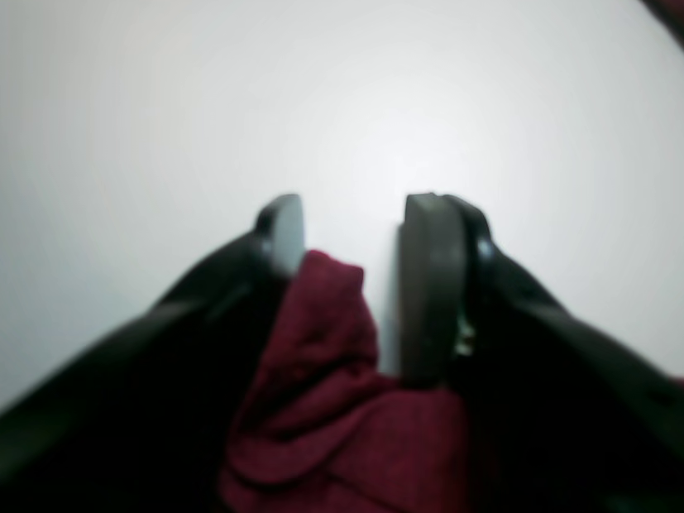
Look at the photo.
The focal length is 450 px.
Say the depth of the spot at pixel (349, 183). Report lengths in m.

0.128 m

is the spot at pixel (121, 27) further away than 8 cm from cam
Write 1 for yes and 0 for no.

1

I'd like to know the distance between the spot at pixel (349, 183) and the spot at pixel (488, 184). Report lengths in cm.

3.9 cm

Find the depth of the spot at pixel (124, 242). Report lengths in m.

0.128 m

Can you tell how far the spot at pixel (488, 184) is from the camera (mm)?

125 mm

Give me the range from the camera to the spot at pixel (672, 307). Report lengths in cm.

11.3 cm

